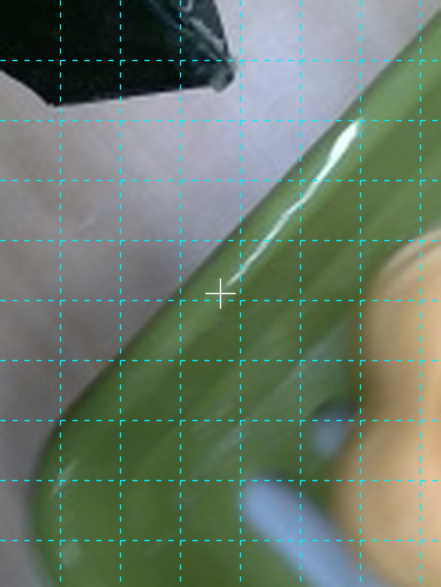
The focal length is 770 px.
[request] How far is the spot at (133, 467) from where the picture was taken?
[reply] 12.3 centimeters from the camera.
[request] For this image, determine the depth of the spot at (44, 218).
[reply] I'd estimate 15.6 centimeters.
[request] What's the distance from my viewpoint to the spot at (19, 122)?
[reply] Depth: 16.2 centimeters.
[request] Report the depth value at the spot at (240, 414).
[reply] The spot at (240, 414) sits about 12.8 centimeters away.
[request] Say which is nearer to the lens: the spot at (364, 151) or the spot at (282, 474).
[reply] The spot at (364, 151).
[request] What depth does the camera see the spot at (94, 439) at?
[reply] 11.0 centimeters.
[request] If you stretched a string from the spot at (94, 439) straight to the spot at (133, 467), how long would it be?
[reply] It comes to 1.5 centimeters.
